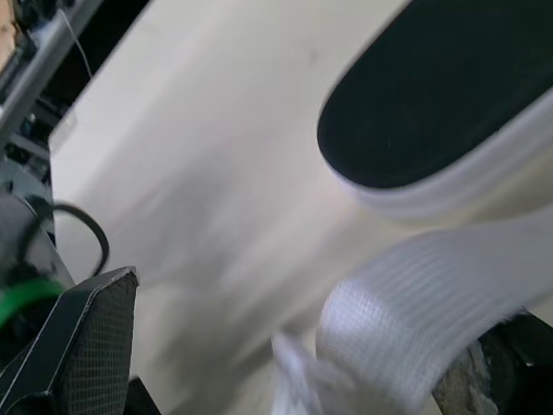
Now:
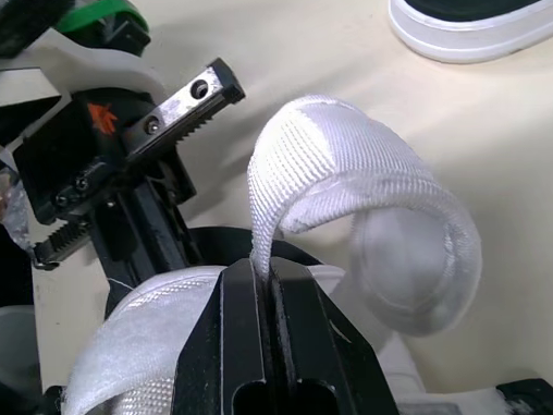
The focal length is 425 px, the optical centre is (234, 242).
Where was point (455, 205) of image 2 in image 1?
moved
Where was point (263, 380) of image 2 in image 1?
on the gripper
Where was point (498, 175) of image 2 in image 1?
hidden
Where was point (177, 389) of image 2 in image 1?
on the gripper
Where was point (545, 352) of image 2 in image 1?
out of view
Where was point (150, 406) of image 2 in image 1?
out of view
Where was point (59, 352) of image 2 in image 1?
out of view
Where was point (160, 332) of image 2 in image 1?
out of view
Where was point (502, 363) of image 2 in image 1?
out of view
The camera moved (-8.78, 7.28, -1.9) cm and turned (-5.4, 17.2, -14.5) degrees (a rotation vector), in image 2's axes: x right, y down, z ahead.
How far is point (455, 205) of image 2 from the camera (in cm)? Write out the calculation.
Match in image 1: it moved, so can't triangulate
Depth by eye ≈ 8.6 cm
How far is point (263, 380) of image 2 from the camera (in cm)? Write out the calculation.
Match in image 1: it moves with the camera, so can't triangulate
Depth by eye ≈ 6.0 cm
